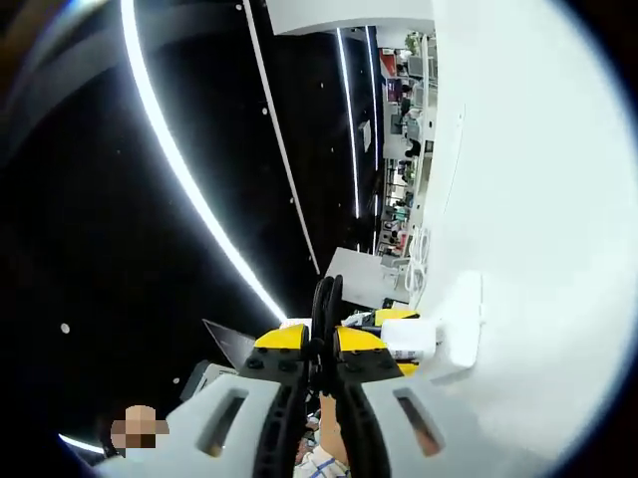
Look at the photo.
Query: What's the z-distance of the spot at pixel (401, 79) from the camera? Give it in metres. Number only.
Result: 3.57
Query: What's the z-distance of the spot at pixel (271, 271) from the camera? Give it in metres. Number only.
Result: 3.81
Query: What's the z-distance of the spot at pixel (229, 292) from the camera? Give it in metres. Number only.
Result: 2.95
